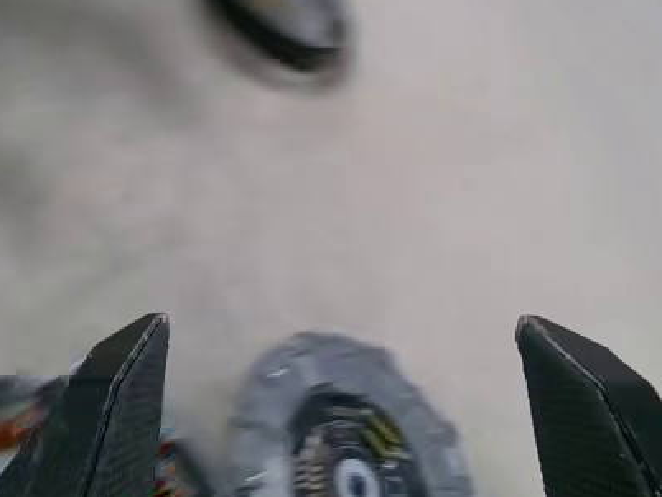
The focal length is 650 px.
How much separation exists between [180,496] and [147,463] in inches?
2.71

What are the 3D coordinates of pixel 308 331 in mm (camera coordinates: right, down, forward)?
(-8, 27, 211)

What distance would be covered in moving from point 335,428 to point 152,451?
0.334 ft

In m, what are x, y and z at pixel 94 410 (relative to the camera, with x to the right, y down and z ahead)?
(-0.028, 0.019, 0.075)

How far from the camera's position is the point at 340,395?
0.195 meters

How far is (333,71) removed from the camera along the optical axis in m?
0.293

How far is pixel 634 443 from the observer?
7.7 cm

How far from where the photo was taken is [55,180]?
19.5cm

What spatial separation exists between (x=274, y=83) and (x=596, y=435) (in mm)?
216

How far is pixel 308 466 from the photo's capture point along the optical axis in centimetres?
17.5

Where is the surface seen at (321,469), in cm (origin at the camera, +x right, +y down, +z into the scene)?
(-0.3, 6.0, 17.7)

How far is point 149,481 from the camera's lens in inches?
3.44

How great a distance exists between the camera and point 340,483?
179 mm

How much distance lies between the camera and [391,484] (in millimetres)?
188

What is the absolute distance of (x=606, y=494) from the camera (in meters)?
0.080
